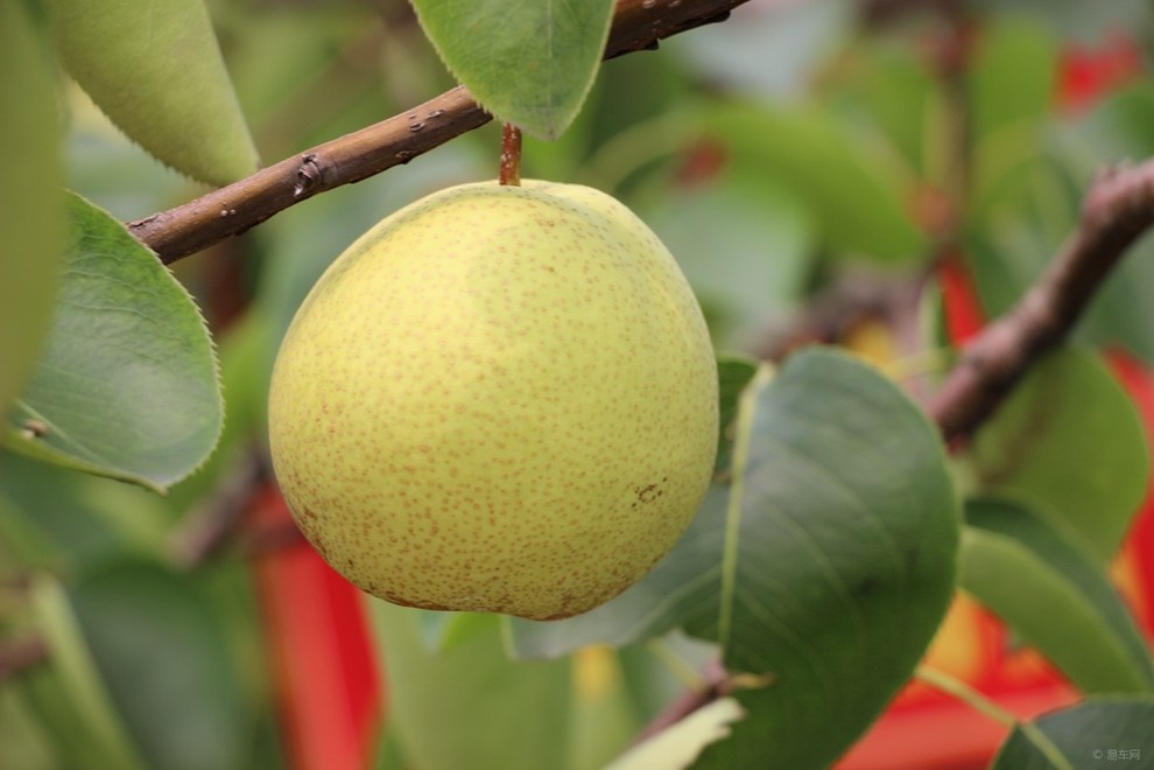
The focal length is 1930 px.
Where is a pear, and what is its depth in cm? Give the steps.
Location: (495, 404)
Edges: (296, 516), (691, 295)
Span in pixels = sqrt((691 - 296)^2 + (516 - 295)^2) = 453 px
True span ≈ 7.9 cm
Depth = focal length * true span / span in pixels = 1930 * 7.9 / 453 = 33.7 cm
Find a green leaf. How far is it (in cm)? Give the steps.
Location: (823, 176)
Edges: (709, 104), (923, 249)
Span in pixels = sqrt((923 - 709)^2 + (249 - 104)^2) = 258 px
True span ≈ 7.8 cm
Depth = focal length * true span / span in pixels = 1930 * 7.8 / 258 = 58.3 cm
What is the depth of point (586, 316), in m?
0.337
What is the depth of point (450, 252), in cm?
34.0
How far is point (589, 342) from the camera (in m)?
0.335
